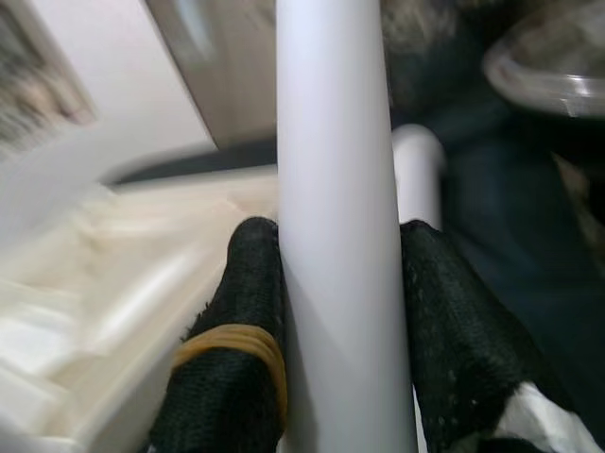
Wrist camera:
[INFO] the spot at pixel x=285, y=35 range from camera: 92 millimeters
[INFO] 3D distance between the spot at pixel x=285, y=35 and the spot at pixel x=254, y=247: 53 millimeters
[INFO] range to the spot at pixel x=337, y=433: 68 millimeters
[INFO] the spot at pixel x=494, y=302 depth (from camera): 64 millimeters
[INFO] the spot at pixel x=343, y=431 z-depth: 68 millimeters
